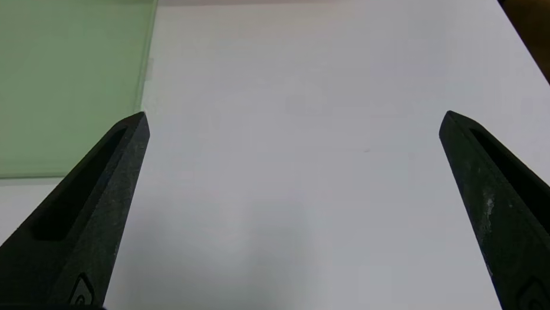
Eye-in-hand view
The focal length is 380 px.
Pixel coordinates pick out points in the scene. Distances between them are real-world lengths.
Straight-line distance, the spot at pixel (158, 44) to the spot at pixel (184, 10)? A rough figure will do. Tell me briefly. I'd say 6 cm.
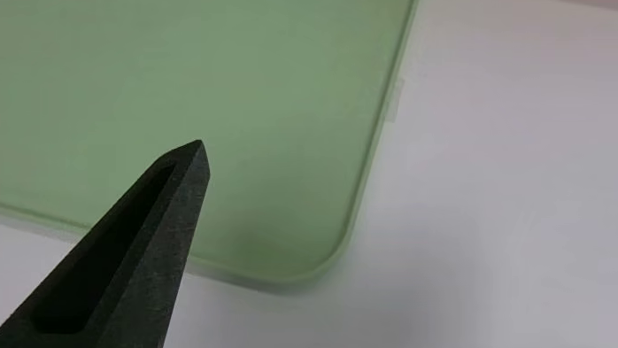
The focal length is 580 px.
Straight-line distance, the spot at pixel (399, 236) to the spot at pixel (432, 328)? A rough figure will do. Tell me briefly. I'd say 5 cm.
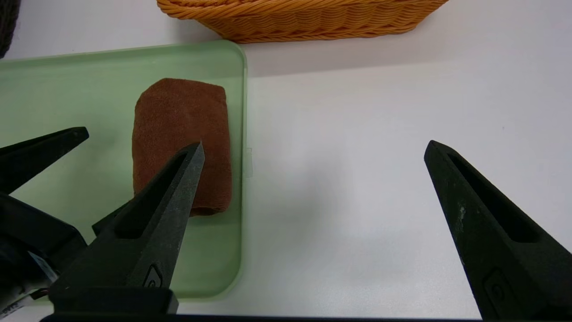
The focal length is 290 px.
Straight-line distance, the spot at pixel (235, 224) to the spot at pixel (546, 104)? A rough figure will do. Tell me briefly. I'd say 32 cm.
